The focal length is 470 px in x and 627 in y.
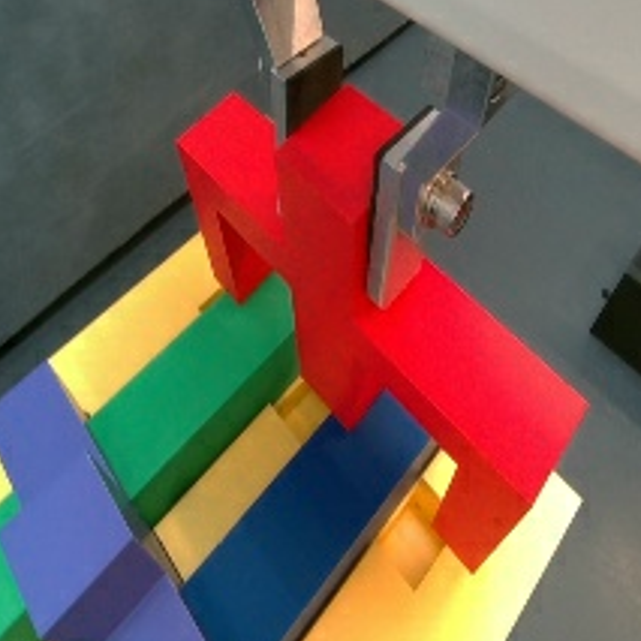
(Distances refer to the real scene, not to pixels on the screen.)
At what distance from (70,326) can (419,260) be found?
278mm

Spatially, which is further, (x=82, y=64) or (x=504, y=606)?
(x=82, y=64)

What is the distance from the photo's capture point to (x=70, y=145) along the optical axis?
33.0 cm

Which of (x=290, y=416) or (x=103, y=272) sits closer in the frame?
(x=290, y=416)

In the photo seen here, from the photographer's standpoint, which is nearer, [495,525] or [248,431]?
[495,525]

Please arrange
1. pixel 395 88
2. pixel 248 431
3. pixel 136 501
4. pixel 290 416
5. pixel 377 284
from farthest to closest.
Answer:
pixel 395 88
pixel 290 416
pixel 248 431
pixel 136 501
pixel 377 284

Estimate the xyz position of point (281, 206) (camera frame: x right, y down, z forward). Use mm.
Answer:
(-12, -26, 144)

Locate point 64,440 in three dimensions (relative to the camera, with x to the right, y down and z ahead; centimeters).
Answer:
(-10.2, 3.6, 18.5)

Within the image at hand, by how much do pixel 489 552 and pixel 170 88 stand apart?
333 mm

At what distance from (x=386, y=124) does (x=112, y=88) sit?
0.283 metres

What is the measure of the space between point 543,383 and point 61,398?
0.181m

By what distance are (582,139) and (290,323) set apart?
330mm

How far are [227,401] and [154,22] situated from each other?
0.258 meters

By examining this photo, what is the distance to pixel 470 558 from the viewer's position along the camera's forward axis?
0.170 m

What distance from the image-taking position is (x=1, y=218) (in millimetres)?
310

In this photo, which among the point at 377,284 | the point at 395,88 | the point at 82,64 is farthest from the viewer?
the point at 395,88

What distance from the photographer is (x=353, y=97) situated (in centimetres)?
14.0

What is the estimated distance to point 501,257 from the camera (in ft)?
1.167

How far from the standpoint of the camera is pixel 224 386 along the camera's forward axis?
0.214m

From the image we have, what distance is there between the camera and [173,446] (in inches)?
7.92

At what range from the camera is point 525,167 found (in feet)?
1.311

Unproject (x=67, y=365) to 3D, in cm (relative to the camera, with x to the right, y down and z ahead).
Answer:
(-13.6, 1.8, 25.1)

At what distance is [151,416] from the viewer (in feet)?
0.680
